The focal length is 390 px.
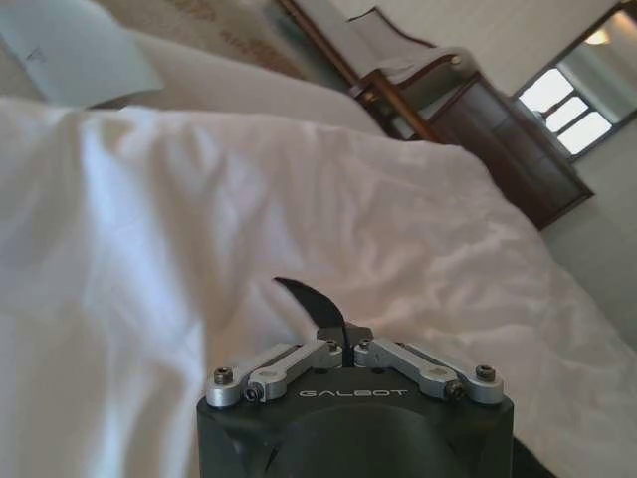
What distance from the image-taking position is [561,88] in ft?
9.505

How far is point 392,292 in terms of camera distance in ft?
1.382

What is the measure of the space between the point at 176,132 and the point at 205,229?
73 millimetres

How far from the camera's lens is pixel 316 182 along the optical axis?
1.346 ft

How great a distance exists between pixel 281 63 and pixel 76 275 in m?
2.816

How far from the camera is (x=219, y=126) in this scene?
1.058ft

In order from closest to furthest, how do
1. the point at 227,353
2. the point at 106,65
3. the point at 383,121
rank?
1. the point at 227,353
2. the point at 106,65
3. the point at 383,121

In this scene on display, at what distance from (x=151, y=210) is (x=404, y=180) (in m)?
0.498

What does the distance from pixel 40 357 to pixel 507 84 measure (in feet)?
11.661

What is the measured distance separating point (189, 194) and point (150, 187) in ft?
0.109

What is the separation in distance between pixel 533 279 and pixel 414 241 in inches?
18.54

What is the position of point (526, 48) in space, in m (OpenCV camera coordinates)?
(1.561, -1.490, 2.964)

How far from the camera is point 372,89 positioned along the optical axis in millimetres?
1653

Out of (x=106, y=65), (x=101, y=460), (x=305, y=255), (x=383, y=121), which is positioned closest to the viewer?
(x=101, y=460)

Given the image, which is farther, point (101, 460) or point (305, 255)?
point (305, 255)

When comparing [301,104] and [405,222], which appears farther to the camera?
[301,104]

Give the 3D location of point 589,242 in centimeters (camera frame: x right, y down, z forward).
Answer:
(207.5, -1.4, 300.9)

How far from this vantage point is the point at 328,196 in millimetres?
425

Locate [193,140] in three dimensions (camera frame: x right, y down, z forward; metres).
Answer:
(-0.094, -0.076, 0.289)

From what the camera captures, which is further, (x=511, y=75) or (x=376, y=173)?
(x=511, y=75)

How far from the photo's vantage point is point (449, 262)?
23.85 inches

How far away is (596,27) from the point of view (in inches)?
106.89

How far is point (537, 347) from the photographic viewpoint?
0.605m
